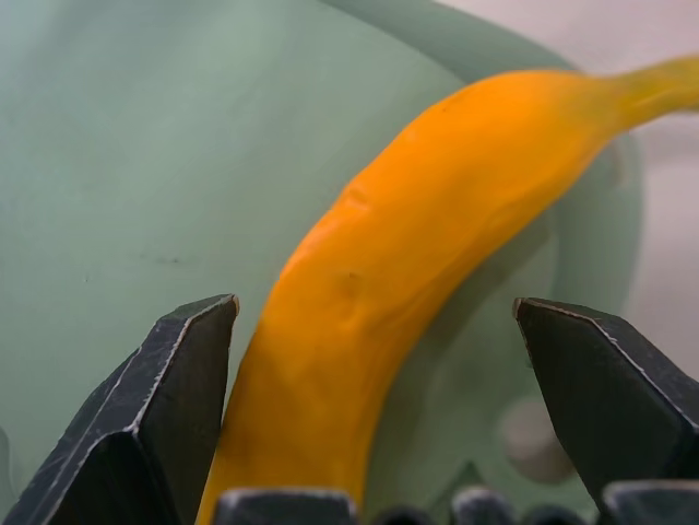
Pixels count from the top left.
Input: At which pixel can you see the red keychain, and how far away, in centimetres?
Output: Red keychain not visible
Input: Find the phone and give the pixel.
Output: Not in view
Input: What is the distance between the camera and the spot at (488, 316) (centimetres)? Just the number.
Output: 10.9
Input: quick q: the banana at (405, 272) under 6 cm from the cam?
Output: No
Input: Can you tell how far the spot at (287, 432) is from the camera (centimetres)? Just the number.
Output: 8.2
